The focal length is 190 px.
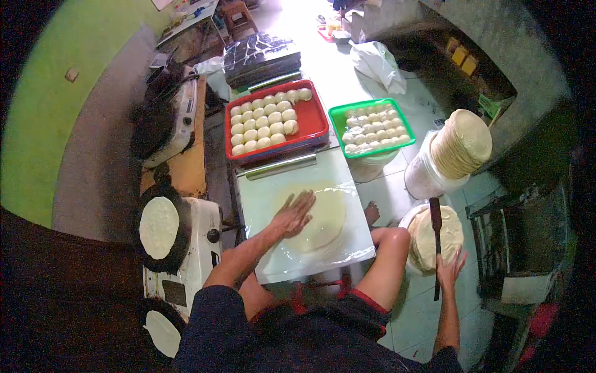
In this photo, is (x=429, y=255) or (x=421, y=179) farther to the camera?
(x=421, y=179)

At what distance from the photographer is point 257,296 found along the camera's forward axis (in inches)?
20.27

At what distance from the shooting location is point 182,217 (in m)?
0.576

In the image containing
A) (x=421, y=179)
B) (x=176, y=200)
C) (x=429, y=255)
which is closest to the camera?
(x=429, y=255)

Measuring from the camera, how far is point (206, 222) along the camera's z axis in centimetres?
60.1

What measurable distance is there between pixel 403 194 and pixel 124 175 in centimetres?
148.3

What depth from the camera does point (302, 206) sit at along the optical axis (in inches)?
24.21

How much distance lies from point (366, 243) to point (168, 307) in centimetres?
75.5

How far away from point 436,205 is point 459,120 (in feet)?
1.136

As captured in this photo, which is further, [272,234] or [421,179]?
[421,179]

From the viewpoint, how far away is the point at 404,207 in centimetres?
100.9

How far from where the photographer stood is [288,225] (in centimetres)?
57.6

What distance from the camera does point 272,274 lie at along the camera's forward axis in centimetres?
57.8

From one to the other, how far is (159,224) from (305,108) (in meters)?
0.684

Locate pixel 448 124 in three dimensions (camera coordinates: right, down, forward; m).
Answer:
(0.616, -0.246, 0.534)

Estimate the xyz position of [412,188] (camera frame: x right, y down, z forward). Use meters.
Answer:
(0.711, 0.009, 0.969)

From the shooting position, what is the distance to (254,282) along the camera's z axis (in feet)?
1.826

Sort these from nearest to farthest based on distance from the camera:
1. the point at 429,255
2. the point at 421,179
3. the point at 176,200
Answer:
the point at 429,255 → the point at 176,200 → the point at 421,179

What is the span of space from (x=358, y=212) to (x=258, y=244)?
328 millimetres

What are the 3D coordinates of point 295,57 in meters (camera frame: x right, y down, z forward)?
(0.014, -0.573, 0.707)

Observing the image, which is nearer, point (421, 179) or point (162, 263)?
point (162, 263)

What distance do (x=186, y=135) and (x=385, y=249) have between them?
3.117ft

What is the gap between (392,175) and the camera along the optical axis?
42.26 inches
